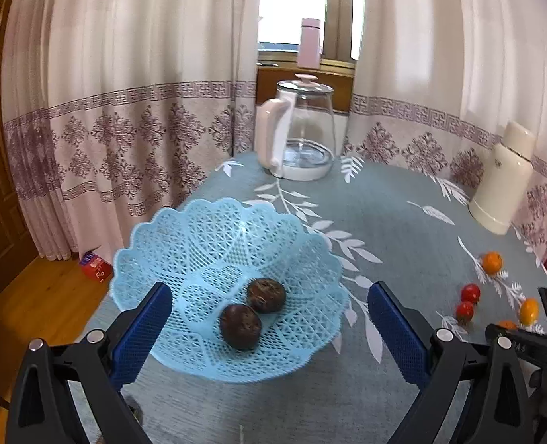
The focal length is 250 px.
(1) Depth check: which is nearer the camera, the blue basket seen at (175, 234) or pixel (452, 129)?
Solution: Looking at the blue basket seen at (175, 234) and pixel (452, 129), the camera sits closer to the blue basket seen at (175, 234).
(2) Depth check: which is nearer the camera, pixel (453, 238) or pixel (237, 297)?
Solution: Looking at pixel (453, 238) and pixel (237, 297), the camera sits closer to pixel (237, 297).
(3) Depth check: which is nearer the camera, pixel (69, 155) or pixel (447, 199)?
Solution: Looking at pixel (69, 155) and pixel (447, 199), the camera sits closer to pixel (447, 199).
